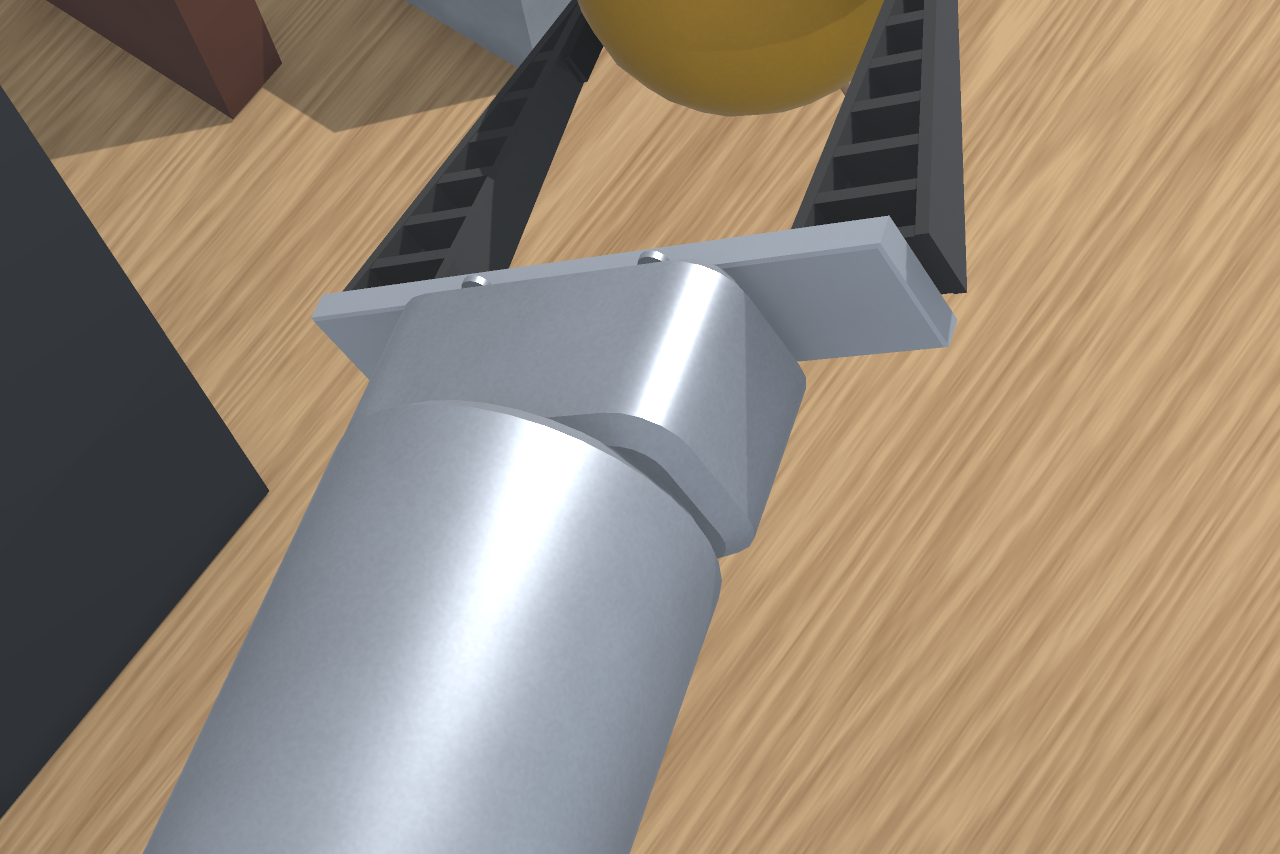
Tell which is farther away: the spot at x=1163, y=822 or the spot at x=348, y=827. spot at x=1163, y=822
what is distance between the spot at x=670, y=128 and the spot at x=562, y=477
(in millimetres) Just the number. 1264
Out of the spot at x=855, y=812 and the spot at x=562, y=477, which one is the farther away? spot at x=855, y=812
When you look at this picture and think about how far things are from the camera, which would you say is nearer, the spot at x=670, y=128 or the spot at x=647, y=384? spot at x=647, y=384
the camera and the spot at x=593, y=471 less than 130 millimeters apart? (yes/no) no
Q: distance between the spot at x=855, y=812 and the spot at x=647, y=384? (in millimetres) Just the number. 1078
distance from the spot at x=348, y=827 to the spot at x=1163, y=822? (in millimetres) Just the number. 1134
